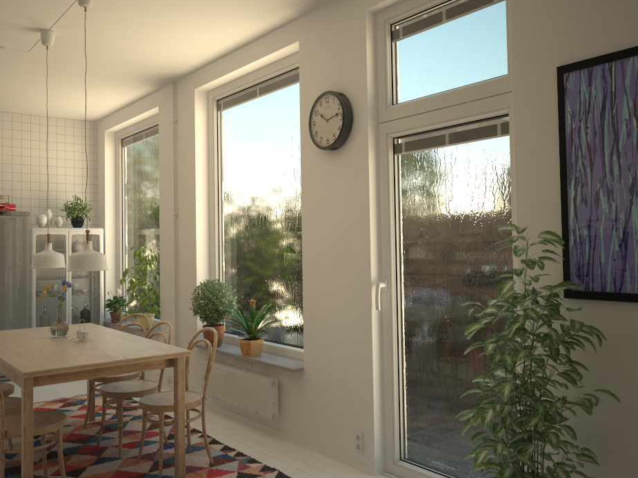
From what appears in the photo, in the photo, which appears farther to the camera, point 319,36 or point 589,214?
point 319,36

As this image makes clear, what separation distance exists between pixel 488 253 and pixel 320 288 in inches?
49.1

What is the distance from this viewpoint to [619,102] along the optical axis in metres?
2.44

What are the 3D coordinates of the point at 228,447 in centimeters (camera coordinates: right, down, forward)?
(-60, 139, 412)

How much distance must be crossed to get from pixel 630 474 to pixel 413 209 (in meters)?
1.67

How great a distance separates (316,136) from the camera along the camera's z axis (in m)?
3.89

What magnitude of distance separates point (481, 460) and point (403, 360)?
1263 millimetres

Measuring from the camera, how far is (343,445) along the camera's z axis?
3.81 metres

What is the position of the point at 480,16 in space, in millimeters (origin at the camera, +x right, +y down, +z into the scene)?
(826, -1139, 3119)

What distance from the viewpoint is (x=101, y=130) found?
7289mm

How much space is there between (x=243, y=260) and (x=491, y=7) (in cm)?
283

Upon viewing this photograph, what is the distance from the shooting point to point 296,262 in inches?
176

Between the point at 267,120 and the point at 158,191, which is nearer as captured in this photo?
the point at 267,120

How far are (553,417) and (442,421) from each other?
45.0 inches

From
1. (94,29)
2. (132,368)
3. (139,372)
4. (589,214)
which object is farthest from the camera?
(139,372)

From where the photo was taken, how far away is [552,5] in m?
2.68

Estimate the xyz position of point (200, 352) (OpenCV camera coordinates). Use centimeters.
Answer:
(-103, 99, 529)

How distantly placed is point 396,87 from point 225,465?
251cm

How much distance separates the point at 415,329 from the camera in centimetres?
349

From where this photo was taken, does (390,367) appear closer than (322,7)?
Yes

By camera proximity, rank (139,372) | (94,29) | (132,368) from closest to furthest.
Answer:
(132,368) → (94,29) → (139,372)

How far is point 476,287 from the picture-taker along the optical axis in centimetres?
316

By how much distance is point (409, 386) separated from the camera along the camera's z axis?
11.6ft
